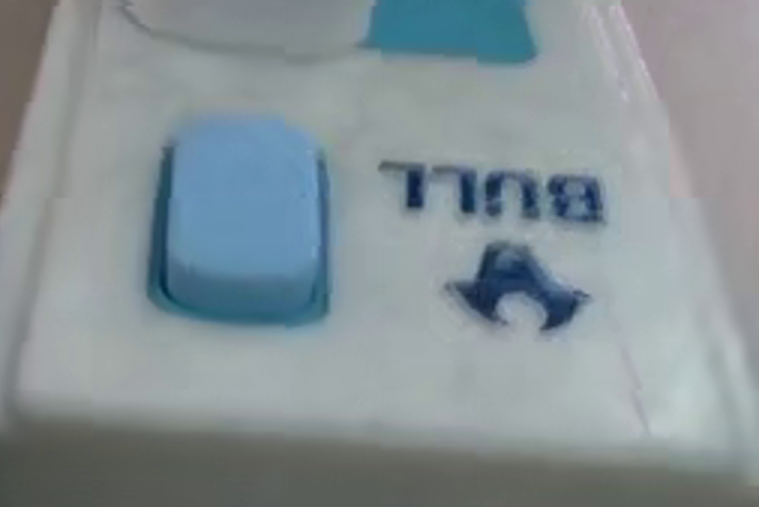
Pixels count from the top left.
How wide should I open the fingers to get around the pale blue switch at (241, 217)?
approx. 1.3 cm
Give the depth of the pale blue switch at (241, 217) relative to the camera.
approx. 8.7 cm
